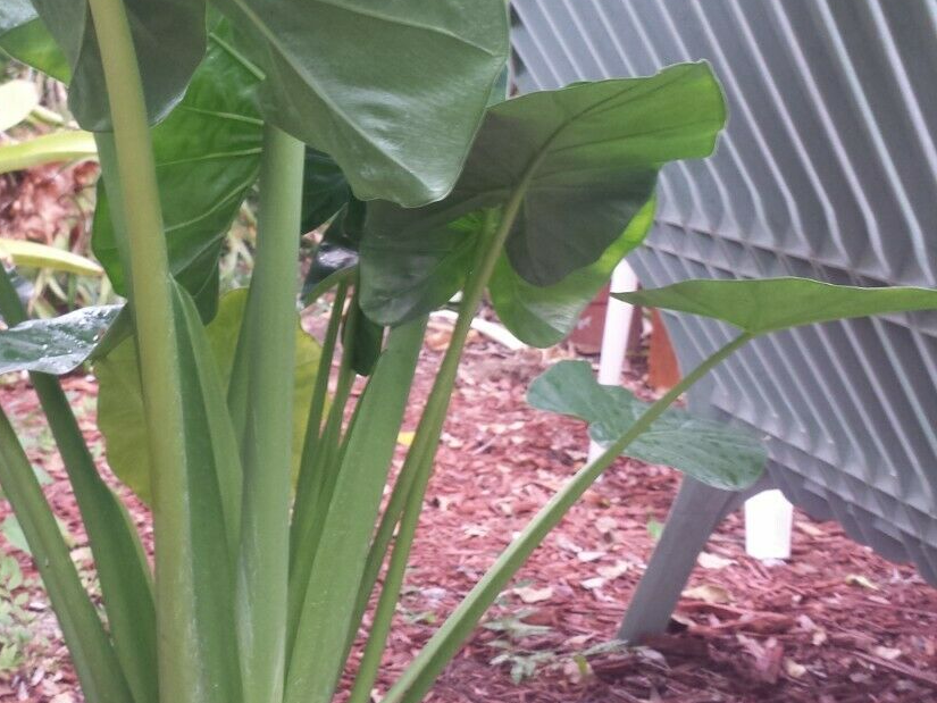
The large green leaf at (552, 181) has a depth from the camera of one hundred twenty-two centimetres.
